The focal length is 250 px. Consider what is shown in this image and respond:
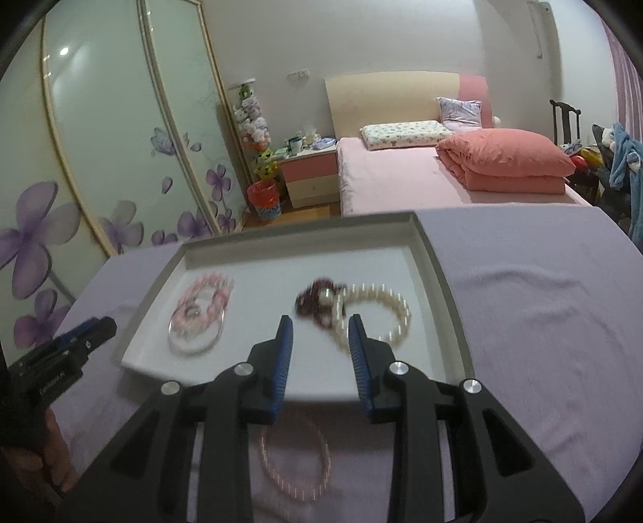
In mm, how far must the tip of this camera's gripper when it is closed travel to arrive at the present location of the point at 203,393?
75

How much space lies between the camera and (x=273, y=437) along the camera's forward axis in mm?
140

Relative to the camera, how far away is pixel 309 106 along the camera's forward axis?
1.743 meters

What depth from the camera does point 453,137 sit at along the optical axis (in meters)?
1.025

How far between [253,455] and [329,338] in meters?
0.115

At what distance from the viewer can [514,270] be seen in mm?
206

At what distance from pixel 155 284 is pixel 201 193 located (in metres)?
1.348

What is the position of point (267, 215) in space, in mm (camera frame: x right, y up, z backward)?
(-426, 373, -1927)

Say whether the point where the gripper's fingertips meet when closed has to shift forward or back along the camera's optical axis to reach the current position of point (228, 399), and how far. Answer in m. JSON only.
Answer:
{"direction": "back", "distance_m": 0.069}

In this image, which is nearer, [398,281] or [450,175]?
[398,281]

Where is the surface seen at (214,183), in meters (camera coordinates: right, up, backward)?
(-0.756, 0.560, -1.582)

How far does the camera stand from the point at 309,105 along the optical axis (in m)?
1.739

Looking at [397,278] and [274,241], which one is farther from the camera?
[274,241]

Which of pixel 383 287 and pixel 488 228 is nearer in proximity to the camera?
pixel 383 287

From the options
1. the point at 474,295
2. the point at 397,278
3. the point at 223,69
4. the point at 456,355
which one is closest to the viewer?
the point at 456,355

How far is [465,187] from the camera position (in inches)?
37.72

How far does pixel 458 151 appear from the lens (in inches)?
38.98

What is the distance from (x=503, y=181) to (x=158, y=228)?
1.667 m

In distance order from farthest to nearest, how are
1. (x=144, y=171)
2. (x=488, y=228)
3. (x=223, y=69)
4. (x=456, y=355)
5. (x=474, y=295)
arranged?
(x=223, y=69) > (x=144, y=171) > (x=488, y=228) > (x=474, y=295) > (x=456, y=355)

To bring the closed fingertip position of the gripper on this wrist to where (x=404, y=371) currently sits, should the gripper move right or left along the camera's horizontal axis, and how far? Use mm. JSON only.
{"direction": "right", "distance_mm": 26}

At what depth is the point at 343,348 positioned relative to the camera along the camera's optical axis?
0.191m

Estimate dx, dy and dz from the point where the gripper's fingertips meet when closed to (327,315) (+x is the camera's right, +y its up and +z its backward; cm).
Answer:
(0.5, -1.0, -8.6)

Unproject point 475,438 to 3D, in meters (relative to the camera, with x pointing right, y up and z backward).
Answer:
(0.039, -0.044, -0.041)

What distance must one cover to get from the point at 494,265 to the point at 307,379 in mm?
220

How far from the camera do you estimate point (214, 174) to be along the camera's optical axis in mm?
1595

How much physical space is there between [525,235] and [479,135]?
3.287 ft

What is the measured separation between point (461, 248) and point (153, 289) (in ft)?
1.227
